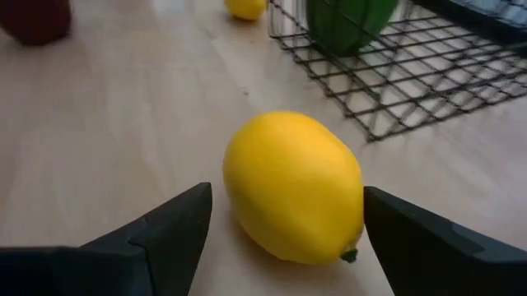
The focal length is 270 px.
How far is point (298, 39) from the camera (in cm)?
27.2
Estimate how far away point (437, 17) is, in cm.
33.7
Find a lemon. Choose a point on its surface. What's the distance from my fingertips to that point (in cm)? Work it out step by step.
Where the fingertips would meet: pixel (290, 195), depth: about 10.9 cm
Lemon: pixel (291, 168), depth: about 9.5 cm
Ahead = object depth - fingertip depth = 9.5 - 10.9 = -1.4 cm
Right of the fingertips: about -0.1 cm
Down from the fingertips: about -1.2 cm
Straight-line distance = sqrt(ahead^2 + right^2 + down^2) = sqrt((-1.4)^2 + (-0.1)^2 + (-1.2)^2) = 1.8 cm
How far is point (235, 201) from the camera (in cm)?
10.9
